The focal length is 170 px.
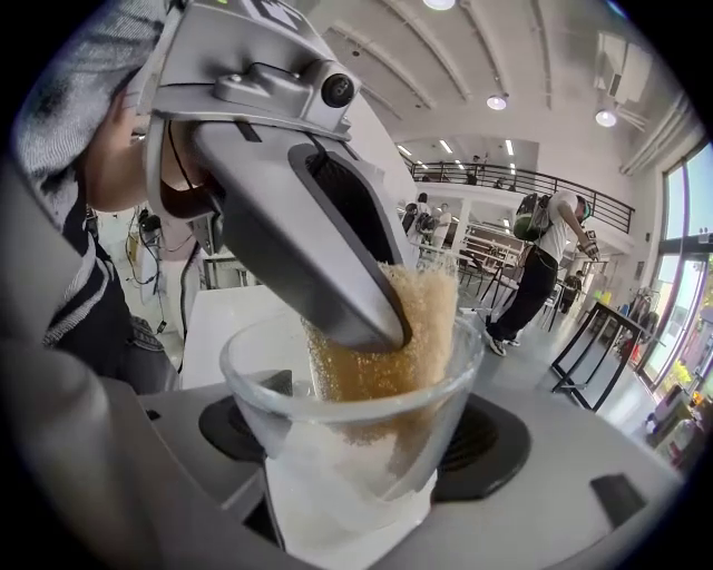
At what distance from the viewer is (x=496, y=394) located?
2.501ft

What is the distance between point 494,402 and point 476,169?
256.63 inches

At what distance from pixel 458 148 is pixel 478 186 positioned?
2.567 m

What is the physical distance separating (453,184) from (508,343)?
547.6 cm

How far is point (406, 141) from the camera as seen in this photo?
5.752m

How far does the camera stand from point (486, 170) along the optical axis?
13.104 ft

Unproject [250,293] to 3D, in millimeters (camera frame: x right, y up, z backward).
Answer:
(-356, -15, -502)

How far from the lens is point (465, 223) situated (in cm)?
471.7

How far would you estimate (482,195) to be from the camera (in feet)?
13.464

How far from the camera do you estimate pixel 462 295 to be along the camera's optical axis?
2.356 meters

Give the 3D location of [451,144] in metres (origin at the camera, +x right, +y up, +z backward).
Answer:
(3.706, 5.734, -4.920)

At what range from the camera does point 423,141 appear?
5427 millimetres

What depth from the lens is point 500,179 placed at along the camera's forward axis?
384.8cm

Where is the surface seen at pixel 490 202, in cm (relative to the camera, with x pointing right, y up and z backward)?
(402.4, 264.0, -399.3)

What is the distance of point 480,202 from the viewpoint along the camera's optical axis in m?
4.307
